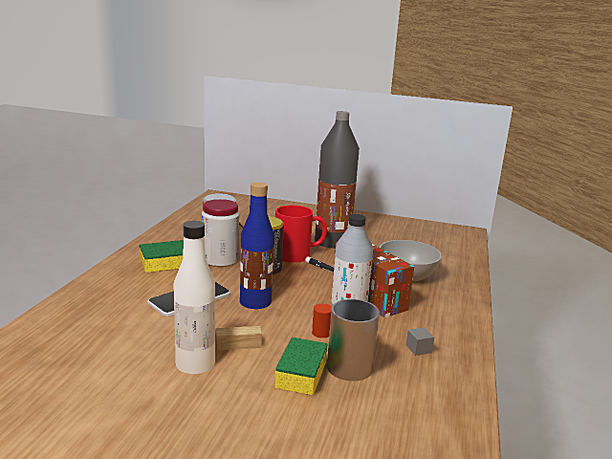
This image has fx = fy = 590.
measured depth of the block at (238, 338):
0.96 meters
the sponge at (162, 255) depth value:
1.21 meters
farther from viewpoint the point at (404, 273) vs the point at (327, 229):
the point at (327, 229)
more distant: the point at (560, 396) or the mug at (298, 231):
the point at (560, 396)
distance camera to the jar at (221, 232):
1.23 meters
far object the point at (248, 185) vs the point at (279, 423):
the point at (248, 185)
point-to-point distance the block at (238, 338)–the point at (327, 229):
0.48 meters
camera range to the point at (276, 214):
1.29 meters
